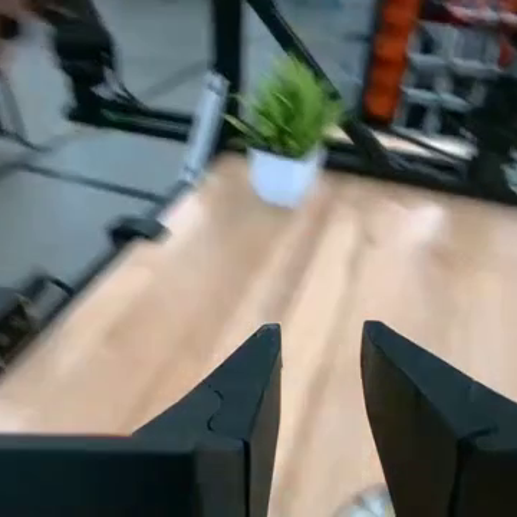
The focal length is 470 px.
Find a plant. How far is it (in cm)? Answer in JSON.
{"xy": [293, 109], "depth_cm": 49.0}
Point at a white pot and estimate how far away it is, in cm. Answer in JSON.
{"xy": [285, 177], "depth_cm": 53.3}
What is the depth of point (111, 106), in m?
0.730
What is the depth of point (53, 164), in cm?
228.3
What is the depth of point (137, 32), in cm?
384.2
